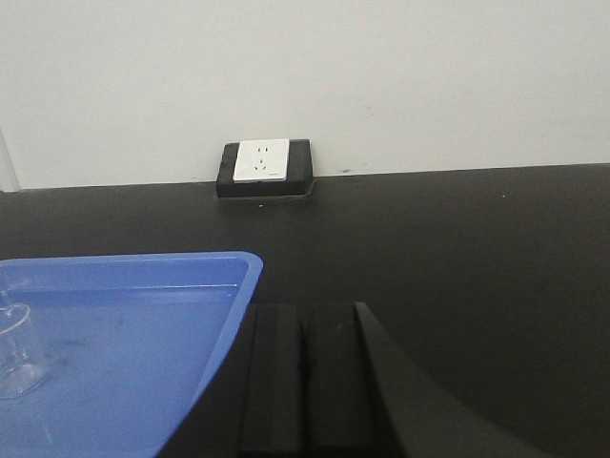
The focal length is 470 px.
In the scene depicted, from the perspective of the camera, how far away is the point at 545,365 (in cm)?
34.6

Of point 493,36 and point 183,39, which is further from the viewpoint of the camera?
point 183,39

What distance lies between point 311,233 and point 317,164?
24.4 centimetres

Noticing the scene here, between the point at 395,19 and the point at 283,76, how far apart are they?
0.193 meters

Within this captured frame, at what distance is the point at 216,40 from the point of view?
0.763 m

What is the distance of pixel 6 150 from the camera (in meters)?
0.884

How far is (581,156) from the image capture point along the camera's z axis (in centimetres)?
75.3

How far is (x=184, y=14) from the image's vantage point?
755 millimetres

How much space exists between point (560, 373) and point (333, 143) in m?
0.534

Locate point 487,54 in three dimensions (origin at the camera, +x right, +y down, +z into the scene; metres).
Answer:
(0.277, -0.239, 0.718)

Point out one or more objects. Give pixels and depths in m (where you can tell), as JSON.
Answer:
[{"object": "small clear glass beaker", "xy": [14, 358]}, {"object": "blue plastic tray", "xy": [192, 262], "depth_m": 0.492}]

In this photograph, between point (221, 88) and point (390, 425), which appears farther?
point (221, 88)

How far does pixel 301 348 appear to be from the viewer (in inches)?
3.79

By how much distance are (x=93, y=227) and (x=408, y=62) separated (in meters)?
0.536

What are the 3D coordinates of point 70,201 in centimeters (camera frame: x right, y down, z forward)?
(-40.2, -1.8, 81.3)

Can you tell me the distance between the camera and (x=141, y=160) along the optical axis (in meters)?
0.857

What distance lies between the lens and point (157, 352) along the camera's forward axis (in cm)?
40.2

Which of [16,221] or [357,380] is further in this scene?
[16,221]
